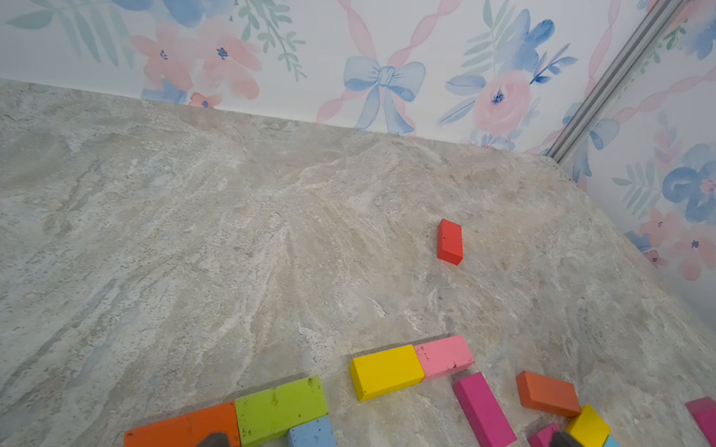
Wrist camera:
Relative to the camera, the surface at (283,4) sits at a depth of 45.0 cm.
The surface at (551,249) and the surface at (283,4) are 48.3 cm apart.
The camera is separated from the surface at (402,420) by 25.2 cm.
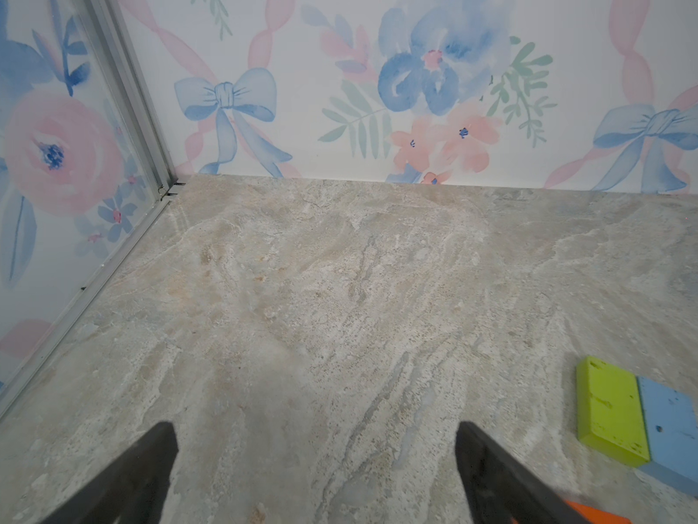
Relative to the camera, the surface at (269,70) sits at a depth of 37.8 cm.
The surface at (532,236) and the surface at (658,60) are 23.5 cm apart.
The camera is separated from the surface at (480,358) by 24.7 cm.
